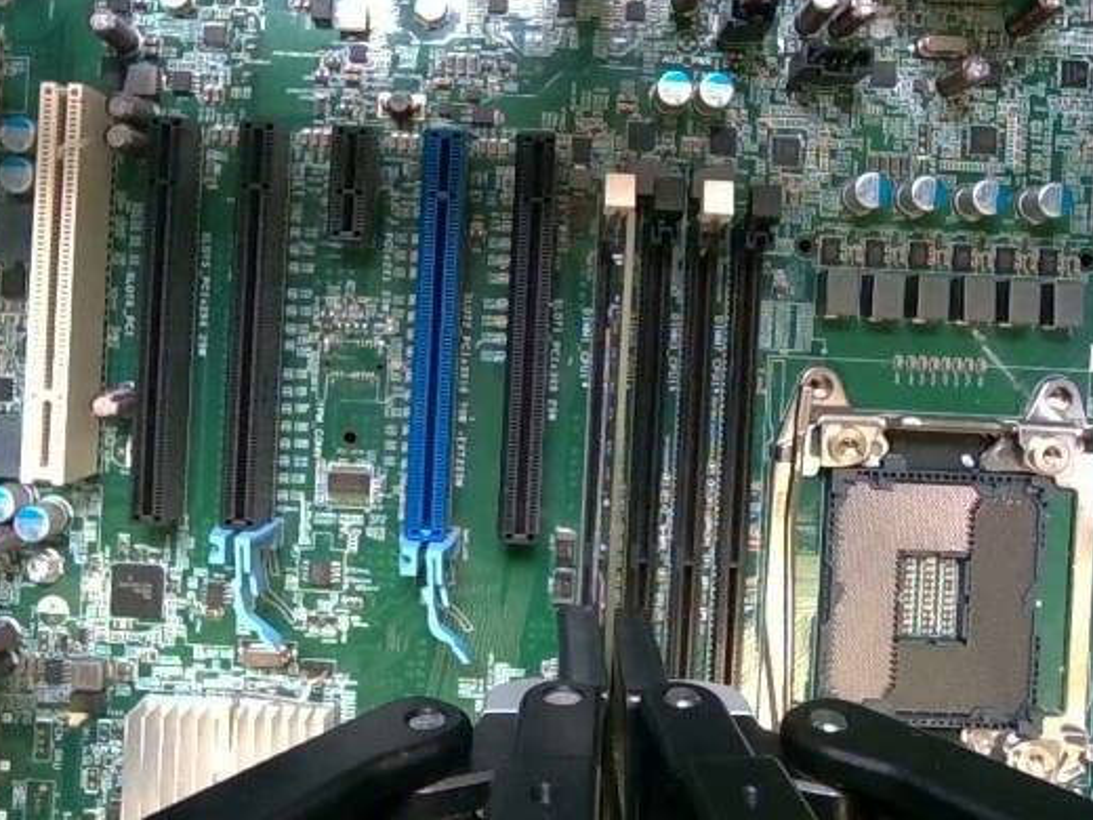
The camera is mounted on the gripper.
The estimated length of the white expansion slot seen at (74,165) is 9 cm.
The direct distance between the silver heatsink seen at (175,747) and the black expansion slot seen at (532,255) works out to 14 cm.
